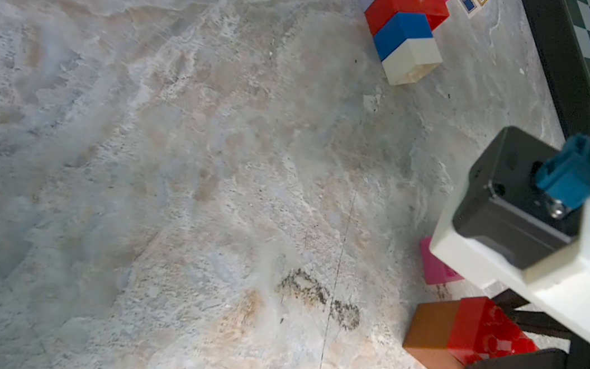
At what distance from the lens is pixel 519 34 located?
1.373 ft

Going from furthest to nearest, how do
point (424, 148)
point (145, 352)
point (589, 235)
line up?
1. point (424, 148)
2. point (145, 352)
3. point (589, 235)

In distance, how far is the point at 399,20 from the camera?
0.272m

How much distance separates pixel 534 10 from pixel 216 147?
1.472 ft

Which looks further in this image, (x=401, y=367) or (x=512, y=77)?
(x=512, y=77)

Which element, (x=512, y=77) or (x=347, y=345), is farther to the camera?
(x=512, y=77)

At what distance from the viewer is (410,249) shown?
25.7 cm

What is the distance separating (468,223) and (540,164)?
0.030m

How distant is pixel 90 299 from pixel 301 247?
10.1 centimetres

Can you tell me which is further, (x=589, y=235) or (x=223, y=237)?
(x=223, y=237)

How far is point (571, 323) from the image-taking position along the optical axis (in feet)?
0.372

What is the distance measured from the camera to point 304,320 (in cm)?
21.1

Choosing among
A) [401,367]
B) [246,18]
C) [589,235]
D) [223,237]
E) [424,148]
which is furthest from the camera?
[424,148]

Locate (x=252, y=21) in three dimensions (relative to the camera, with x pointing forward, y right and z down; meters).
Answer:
(0.251, -0.024, -0.096)

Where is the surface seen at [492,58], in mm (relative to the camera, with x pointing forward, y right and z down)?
(374, 213, -127)

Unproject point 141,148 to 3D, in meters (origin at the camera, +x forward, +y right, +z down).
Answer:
(0.202, -0.071, -0.016)

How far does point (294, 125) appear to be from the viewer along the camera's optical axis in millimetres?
243

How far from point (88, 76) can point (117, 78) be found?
0.011 metres

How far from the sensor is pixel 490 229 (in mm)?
116

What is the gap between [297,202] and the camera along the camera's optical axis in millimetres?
229

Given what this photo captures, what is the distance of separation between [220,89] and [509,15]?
0.379 metres

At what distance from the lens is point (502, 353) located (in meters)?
0.191

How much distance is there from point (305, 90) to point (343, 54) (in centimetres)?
4.9
